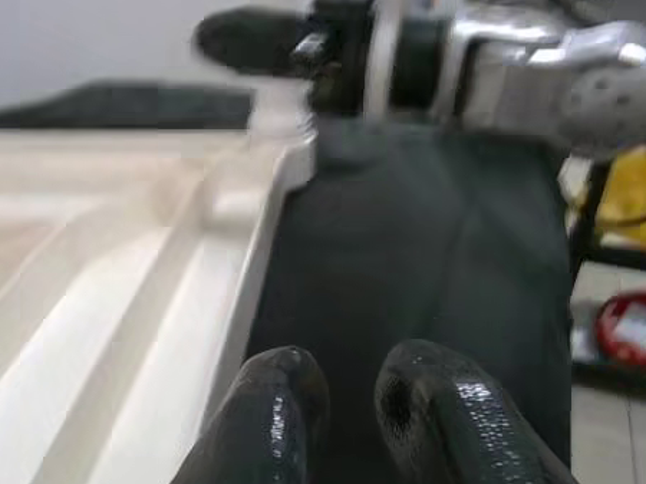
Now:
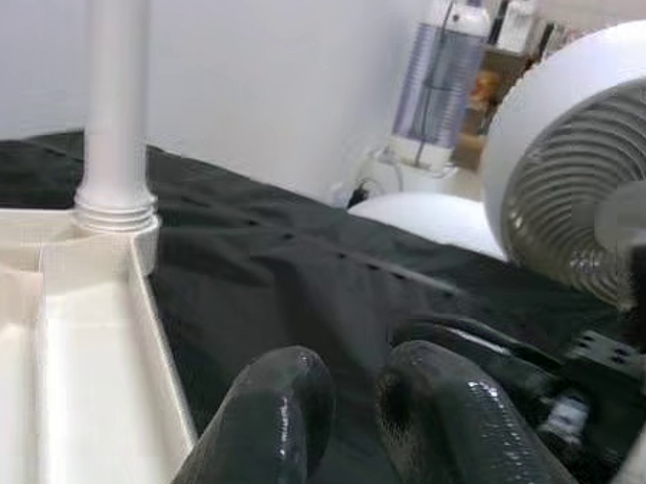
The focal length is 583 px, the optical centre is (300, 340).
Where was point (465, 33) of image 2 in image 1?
out of view
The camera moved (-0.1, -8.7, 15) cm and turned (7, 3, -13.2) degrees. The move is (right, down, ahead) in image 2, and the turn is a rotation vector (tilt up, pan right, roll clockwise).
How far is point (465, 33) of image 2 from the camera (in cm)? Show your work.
Match in image 1: out of view, so can't triangulate
Estimated depth ≈ 118.6 cm
